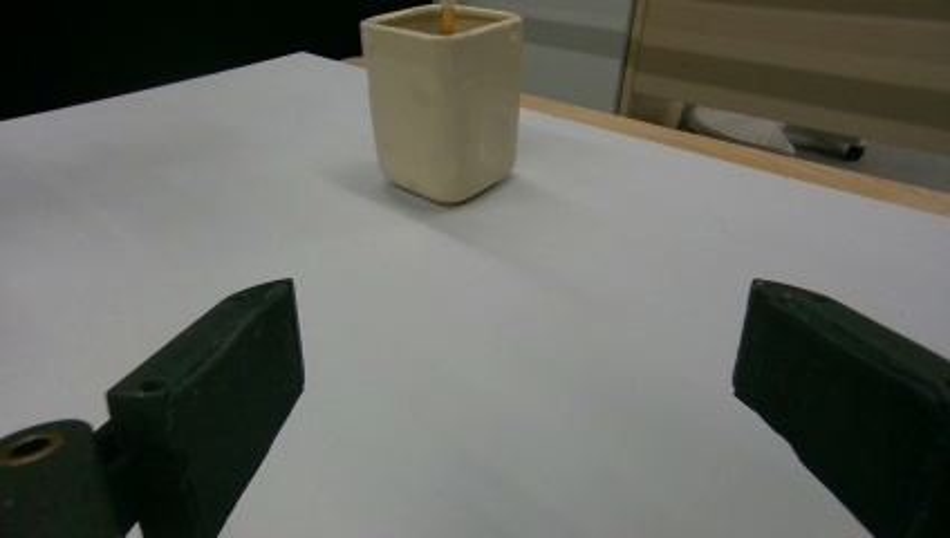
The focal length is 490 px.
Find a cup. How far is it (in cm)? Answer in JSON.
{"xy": [444, 77], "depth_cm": 26.8}
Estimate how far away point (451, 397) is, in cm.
20.2
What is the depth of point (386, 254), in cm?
28.4
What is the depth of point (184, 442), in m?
0.06
